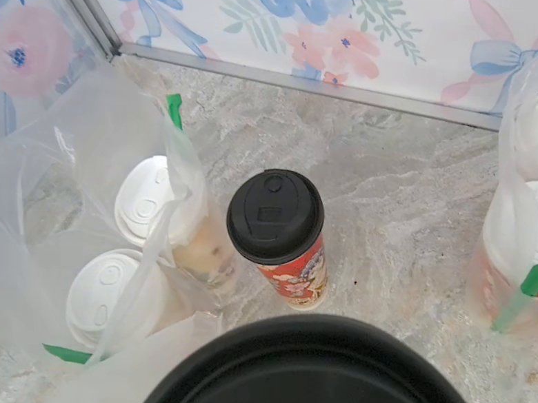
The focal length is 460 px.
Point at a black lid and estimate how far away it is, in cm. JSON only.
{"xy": [276, 210], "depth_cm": 40.8}
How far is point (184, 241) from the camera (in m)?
0.447
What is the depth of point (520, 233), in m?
0.327
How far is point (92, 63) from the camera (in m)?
0.840
